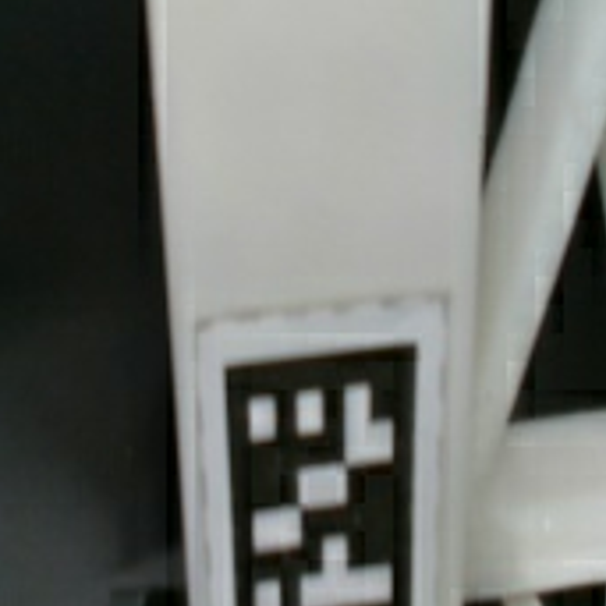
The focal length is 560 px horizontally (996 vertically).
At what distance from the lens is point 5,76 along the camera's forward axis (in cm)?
8.6

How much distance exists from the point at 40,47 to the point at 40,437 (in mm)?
37

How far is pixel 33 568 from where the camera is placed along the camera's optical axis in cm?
9.8

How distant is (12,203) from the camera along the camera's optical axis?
3.49 inches

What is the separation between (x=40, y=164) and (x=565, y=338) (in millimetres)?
94

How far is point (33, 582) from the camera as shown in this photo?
0.10 meters

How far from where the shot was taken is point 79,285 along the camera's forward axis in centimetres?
9.2

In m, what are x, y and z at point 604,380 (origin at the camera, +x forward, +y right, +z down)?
(0.110, 0.058, 0.008)

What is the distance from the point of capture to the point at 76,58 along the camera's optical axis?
87mm

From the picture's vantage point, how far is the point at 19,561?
0.320 ft

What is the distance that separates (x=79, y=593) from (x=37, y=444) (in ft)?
0.06

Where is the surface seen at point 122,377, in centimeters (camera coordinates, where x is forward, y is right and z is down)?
(9.6, -3.1, 0.7)

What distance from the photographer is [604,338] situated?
0.11 m

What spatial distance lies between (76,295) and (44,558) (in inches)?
1.11

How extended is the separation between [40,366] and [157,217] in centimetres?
2.4

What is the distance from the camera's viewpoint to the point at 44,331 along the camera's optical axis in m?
0.09

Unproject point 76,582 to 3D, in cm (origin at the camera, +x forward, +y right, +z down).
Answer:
(10.1, -4.1, 2.9)
